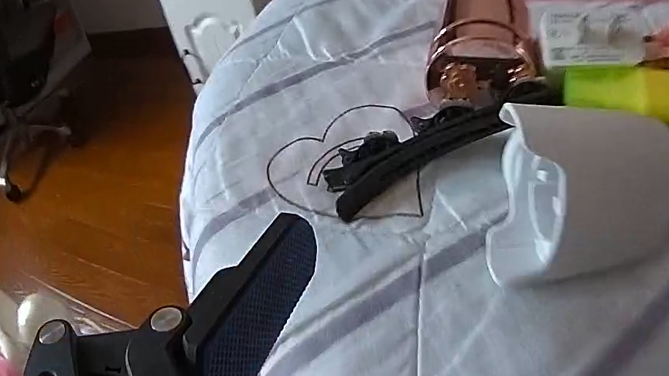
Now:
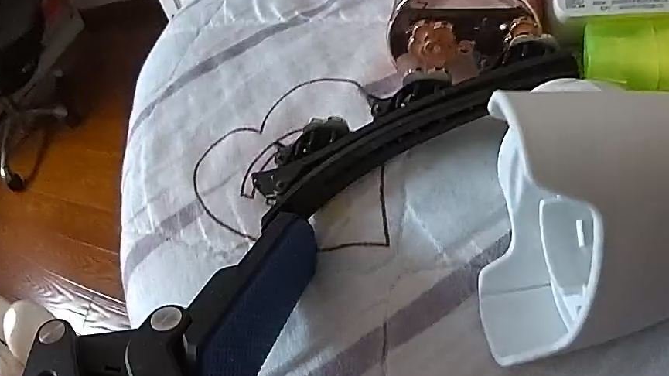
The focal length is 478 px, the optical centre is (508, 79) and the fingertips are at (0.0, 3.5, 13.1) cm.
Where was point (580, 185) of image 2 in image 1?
[558, 156]
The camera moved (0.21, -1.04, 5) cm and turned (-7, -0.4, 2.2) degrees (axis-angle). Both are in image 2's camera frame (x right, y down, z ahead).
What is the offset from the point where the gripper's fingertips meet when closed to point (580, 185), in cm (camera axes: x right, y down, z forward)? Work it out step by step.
In image 1: (558, 156)
Lens distortion: small
Without the rotation = (558, 156) rotated by (7, 0.4, -2.2) degrees = (563, 95)
Disparity in y = 95 - 185 = -90 px
Pixels from centre = 95 - 79 = 16 px
Depth = (focal length × move down - pixels from centre × move ahead) / disparity = (478 × (-1.04) - 16 × 5) / (-90) = (-497.12 - 80) / (-90) = -577.12 / (-90) = 6.4 cm
Right of the camera = (x - centre x) × depth / focal length = (580 - 508) × 6.4 / 478 = 1.0 cm
Down from the camera = (y - centre y) × depth / focal length = (185 - 79) × 6.4 / 478 = 1.4 cm
From the fingertips = (right, down, depth) - fingertips = (1.0, 1.4, 6.4) - (0.0, 3.5, 13.1) = (1.0, -2.1, -6.7) cm
Would the fingertips close on that exact spot? no
